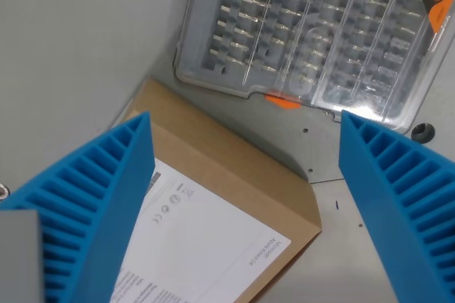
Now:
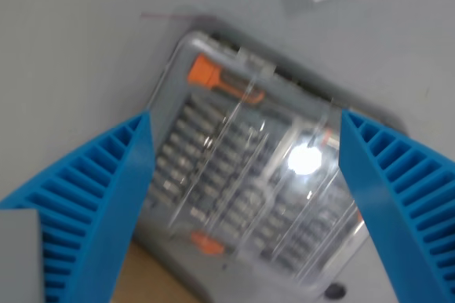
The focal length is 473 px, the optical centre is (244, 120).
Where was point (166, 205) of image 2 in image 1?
[236, 68]
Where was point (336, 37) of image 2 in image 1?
out of view
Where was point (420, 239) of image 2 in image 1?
on the gripper
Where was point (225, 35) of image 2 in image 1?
out of view
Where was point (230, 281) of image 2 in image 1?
[314, 145]
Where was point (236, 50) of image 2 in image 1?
out of view
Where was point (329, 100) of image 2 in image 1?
out of view
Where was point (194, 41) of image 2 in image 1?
out of view
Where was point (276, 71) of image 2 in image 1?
out of view
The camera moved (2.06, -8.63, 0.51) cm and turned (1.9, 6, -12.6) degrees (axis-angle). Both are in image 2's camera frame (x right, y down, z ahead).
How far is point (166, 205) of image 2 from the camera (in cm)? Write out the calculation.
In image 1: (236, 68)
Lens distortion: small
Without the rotation = (236, 68) rotated by (-1.9, -6, 12.6) degrees = (197, 78)
Parallax in y = 78 - 205 = -127 px
Pixels from centre = 78 - 120 = -42 px
Depth = (focal length * move down - pixels from centre * move ahead) / parallax = (473 * (-8.63) - (-42) * 0.51) / (-127) = (-4081.99 - (-21.42)) / (-127) = -4060.57 / (-127) = 32.0 cm
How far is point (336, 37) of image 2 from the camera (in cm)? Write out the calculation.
In image 1: out of view, so can't triangulate
Depth by eye: about 29.4 cm
